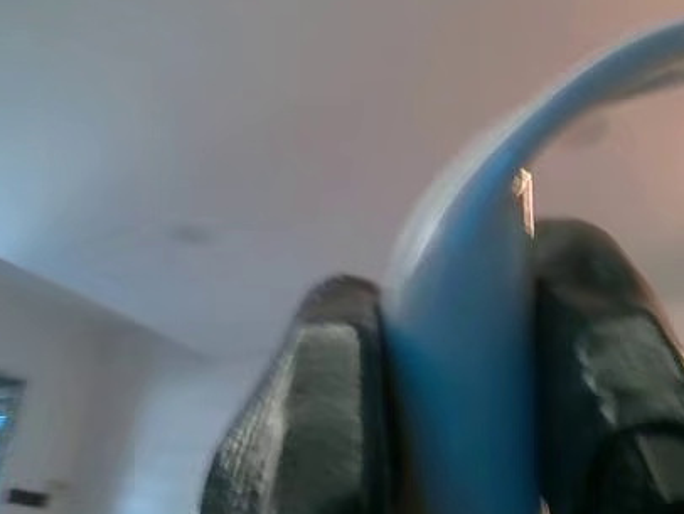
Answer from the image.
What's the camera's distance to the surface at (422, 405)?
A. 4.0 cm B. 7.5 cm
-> B.
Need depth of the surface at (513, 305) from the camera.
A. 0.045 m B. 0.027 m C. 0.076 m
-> C.
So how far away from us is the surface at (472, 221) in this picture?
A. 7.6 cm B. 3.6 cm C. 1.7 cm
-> A.
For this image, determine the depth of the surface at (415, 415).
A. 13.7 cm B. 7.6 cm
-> B.
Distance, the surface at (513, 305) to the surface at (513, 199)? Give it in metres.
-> 0.013 m
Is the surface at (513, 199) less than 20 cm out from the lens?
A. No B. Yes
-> B.
